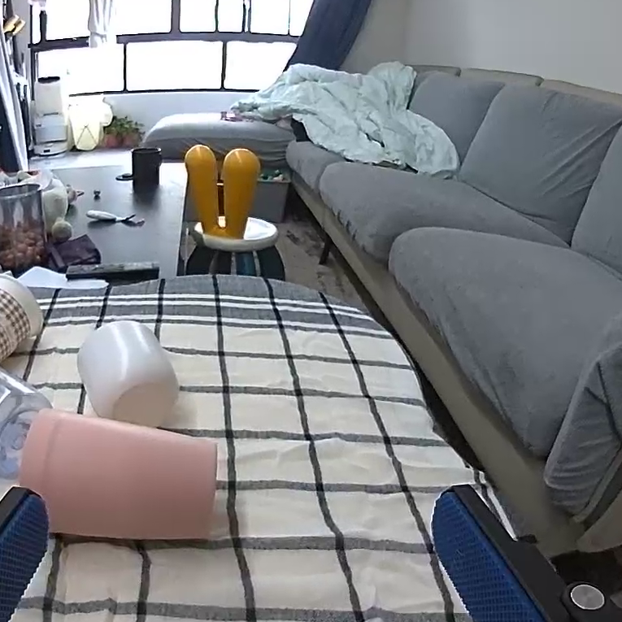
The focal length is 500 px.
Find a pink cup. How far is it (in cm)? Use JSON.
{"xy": [103, 477], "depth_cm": 25.4}
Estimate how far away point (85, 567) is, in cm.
26.3
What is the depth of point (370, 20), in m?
2.78
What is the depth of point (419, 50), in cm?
266.9
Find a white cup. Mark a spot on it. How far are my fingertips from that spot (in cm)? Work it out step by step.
Where the fingertips would meet: at (243, 491), depth ≈ 12.9 cm
White cup: at (126, 371), depth ≈ 34.3 cm
Forward = object depth - fingertip depth = 34.3 - 12.9 = 21.4 cm
Right of the fingertips ≈ -8.0 cm
Down from the fingertips ≈ -2.4 cm
Distance = √(forward² + right² + down²) = √(21.4² + (-8.0)² + (-2.4)²) = 23.0 cm
